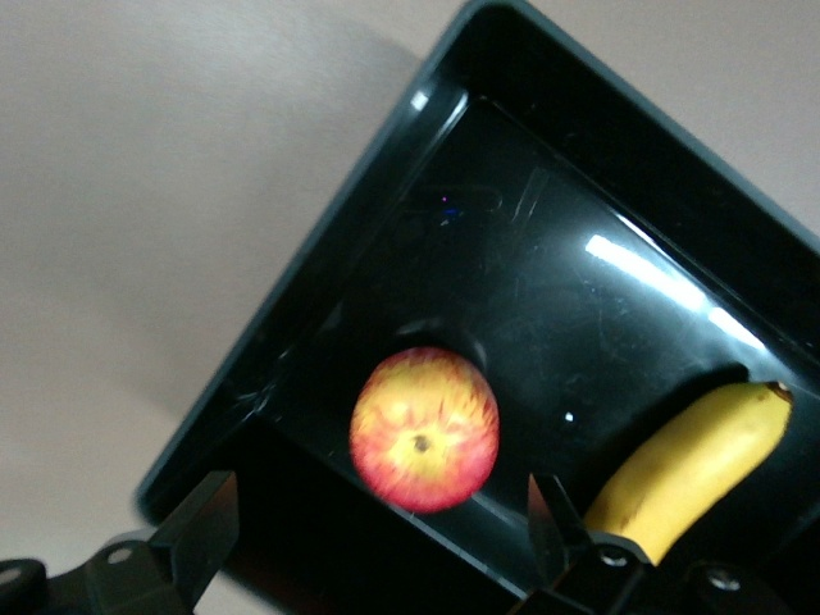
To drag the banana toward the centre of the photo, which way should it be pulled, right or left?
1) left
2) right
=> 1) left
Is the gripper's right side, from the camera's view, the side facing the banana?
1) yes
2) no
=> 1) yes
